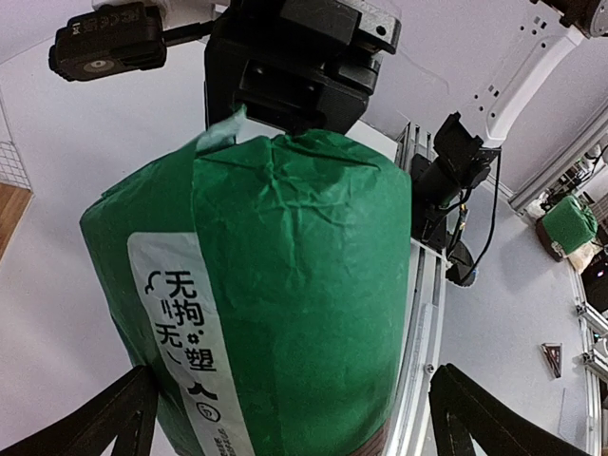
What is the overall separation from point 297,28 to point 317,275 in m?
0.078

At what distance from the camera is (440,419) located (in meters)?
0.083

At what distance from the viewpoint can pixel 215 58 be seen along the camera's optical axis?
0.097 m

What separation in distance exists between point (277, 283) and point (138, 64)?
0.120m

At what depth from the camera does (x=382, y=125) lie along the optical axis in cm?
61.5

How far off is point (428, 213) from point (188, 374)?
1.460 feet

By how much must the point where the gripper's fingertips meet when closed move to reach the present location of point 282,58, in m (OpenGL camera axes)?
(-0.004, 0.109, -0.008)

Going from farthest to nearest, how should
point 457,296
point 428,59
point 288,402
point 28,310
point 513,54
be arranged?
point 428,59
point 457,296
point 513,54
point 28,310
point 288,402

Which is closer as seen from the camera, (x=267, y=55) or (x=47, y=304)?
(x=267, y=55)

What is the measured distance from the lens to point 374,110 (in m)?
0.602

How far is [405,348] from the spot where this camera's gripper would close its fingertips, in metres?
0.272

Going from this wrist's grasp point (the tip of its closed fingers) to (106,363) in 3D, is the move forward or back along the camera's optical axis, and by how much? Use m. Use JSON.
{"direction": "forward", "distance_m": 0.132}

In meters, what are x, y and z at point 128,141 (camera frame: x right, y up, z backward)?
(-0.212, 0.104, -0.367)

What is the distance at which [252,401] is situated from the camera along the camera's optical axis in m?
0.069

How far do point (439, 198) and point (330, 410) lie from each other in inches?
17.02

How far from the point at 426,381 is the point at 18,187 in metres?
0.495

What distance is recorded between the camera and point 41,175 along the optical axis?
29.3cm

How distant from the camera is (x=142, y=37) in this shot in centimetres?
10.2

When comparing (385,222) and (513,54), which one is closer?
(385,222)

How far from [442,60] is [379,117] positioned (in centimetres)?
17.2

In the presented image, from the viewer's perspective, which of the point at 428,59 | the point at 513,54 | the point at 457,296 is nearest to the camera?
the point at 513,54

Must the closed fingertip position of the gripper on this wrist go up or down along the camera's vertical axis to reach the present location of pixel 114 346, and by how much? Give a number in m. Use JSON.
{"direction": "down", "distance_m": 0.054}

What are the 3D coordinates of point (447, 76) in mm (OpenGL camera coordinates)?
(280, 268, -506)

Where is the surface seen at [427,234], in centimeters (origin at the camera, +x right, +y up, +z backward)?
(18.8, -1.6, -43.1)

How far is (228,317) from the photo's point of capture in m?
0.065

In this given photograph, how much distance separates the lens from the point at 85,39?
0.317ft
